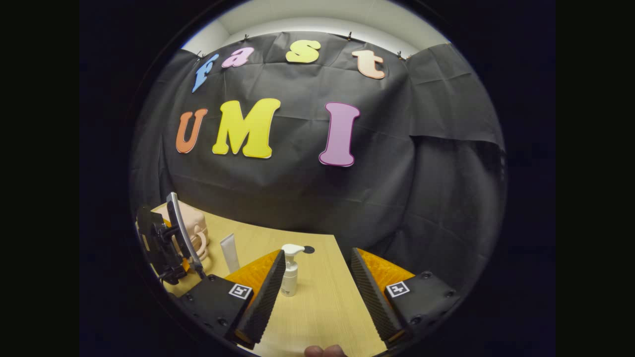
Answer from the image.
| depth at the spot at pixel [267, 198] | 0.752m |
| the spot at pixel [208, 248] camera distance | 0.508m |
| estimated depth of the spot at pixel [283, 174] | 0.721m |
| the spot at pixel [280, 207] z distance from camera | 0.768m |
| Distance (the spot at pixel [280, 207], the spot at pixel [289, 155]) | 0.277m |
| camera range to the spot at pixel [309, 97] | 0.640m |
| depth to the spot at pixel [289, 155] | 0.702m |
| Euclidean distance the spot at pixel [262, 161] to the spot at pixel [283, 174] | 0.120m |
